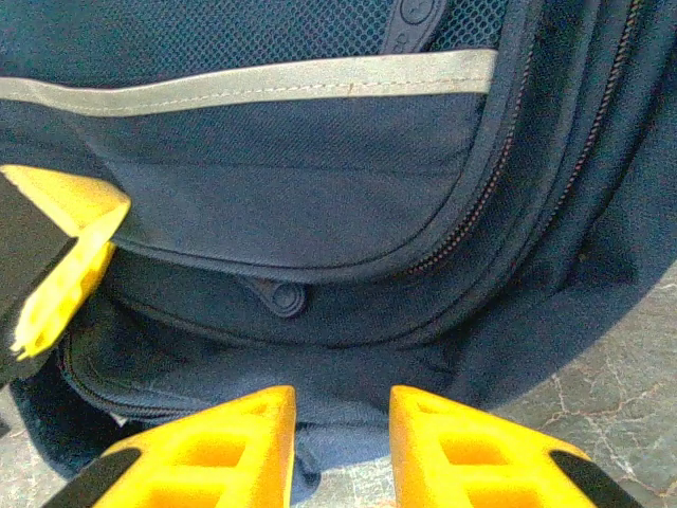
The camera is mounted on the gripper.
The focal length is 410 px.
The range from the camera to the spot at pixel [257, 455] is 0.06 m.
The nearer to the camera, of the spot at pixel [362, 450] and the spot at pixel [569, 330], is the spot at pixel [569, 330].
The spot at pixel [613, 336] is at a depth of 0.13 m.
